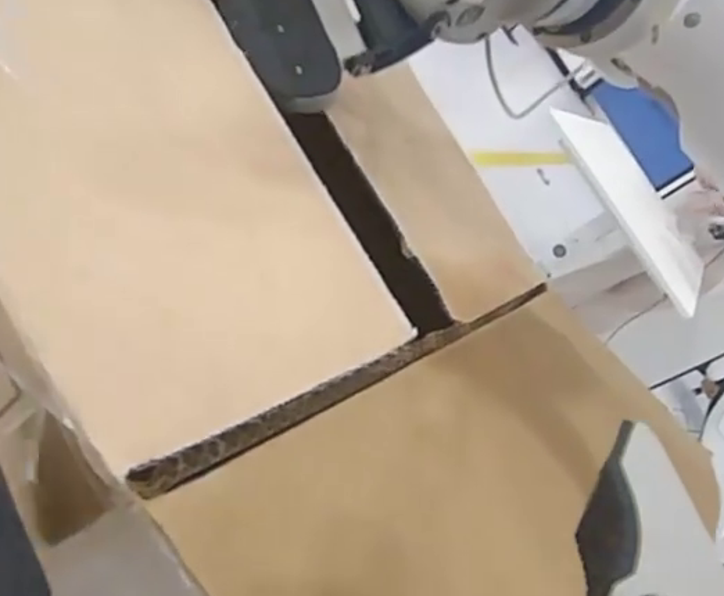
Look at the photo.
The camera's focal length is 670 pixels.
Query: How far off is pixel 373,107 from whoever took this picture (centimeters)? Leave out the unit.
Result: 31.6
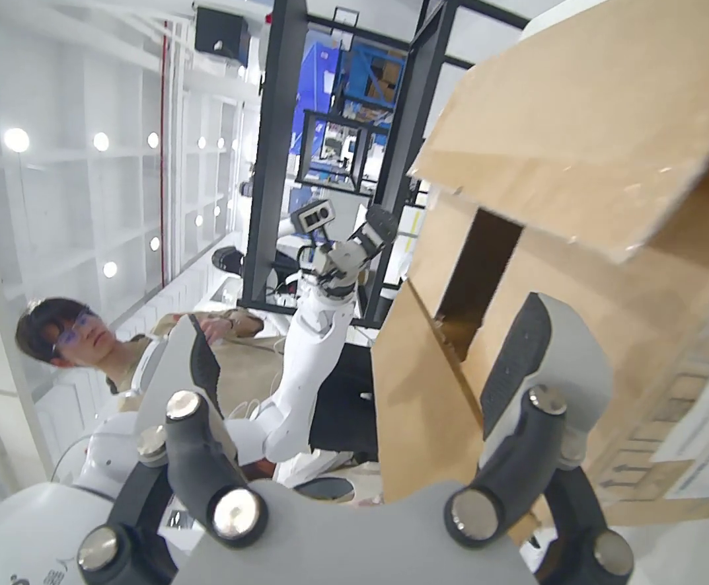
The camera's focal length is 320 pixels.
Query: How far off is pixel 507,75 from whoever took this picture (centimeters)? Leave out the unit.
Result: 21.5
